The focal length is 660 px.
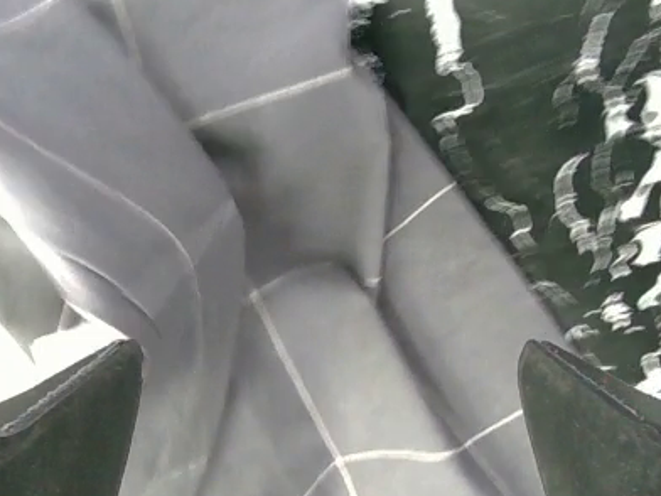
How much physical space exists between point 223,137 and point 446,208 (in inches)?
4.05

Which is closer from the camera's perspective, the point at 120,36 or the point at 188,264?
the point at 188,264

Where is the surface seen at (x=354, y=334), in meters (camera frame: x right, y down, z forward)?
(0.011, 0.039, 0.292)

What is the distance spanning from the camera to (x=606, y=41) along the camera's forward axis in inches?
10.68

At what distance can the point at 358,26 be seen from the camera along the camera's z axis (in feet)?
1.02

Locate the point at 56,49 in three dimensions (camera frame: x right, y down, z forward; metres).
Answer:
(-0.111, -0.080, 0.270)

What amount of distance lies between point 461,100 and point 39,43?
17.8 centimetres

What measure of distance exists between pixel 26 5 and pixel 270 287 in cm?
15.5

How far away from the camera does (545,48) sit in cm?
28.0

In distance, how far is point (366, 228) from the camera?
295mm

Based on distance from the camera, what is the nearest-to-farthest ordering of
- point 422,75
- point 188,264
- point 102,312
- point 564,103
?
point 102,312
point 188,264
point 564,103
point 422,75

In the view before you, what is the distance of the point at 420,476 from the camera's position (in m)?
0.28

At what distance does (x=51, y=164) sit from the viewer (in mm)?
245

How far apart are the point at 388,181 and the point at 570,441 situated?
19.1 cm

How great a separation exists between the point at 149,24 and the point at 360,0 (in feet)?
0.32

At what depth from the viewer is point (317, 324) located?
11.50 inches

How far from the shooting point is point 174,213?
10.21 inches

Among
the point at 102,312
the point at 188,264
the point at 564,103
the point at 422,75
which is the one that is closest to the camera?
the point at 102,312

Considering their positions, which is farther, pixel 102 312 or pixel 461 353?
pixel 461 353

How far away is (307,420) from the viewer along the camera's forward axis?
0.930 feet

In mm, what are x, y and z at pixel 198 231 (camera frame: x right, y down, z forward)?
(-52, -6, 263)

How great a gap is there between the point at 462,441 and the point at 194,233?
0.14m

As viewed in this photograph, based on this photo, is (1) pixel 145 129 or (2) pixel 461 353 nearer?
(1) pixel 145 129
